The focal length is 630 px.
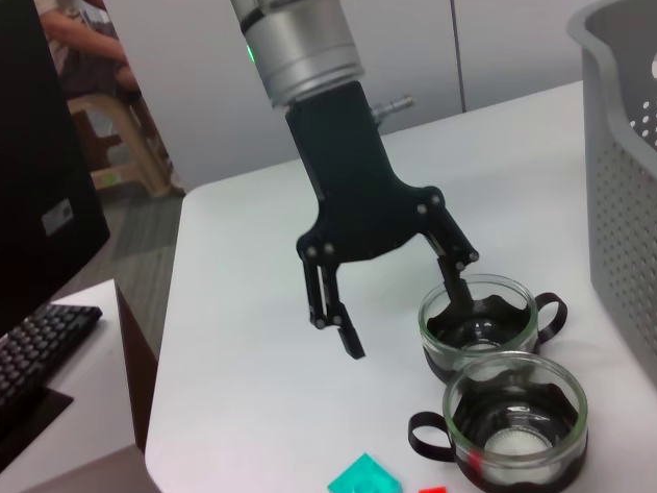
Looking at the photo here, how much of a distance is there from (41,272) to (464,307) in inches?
23.89

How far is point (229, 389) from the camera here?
0.467m

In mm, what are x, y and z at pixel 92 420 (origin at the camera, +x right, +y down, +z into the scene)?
(-283, 208, 763)

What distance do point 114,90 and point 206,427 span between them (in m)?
1.887

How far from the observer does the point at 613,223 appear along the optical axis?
373mm

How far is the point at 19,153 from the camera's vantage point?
0.746m

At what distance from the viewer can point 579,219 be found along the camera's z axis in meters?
0.520

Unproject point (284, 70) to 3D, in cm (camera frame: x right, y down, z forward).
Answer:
(-2.2, -8.8, 31.8)

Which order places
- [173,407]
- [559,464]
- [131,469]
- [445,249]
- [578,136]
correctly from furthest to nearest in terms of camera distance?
[131,469] → [578,136] → [173,407] → [445,249] → [559,464]

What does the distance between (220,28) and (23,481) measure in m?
0.557

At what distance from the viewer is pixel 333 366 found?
0.459 metres

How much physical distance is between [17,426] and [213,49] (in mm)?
513

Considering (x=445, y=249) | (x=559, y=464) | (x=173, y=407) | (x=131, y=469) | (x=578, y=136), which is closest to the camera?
(x=559, y=464)

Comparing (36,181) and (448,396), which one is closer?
(448,396)

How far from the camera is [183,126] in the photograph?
0.810m

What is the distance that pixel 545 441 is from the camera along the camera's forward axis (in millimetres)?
366

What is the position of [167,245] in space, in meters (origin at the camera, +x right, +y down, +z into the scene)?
(-0.519, -0.003, 2.041)

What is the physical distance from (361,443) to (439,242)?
14.0 cm

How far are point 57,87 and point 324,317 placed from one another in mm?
590

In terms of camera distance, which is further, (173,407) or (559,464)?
(173,407)

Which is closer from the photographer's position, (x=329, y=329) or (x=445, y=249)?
(x=445, y=249)

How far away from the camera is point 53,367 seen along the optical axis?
841mm

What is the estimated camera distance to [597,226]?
401mm
